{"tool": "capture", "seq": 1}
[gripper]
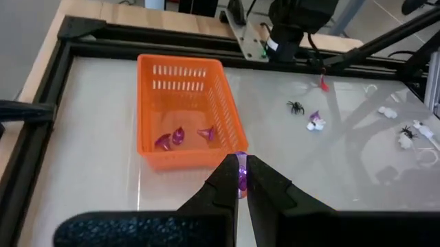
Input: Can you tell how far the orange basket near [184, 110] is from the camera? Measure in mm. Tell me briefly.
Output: That's 318mm.
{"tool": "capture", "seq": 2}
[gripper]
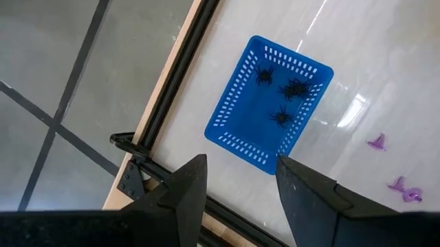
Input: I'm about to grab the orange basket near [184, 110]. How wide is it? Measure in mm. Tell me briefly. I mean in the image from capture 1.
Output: Around 113mm, I'd say.
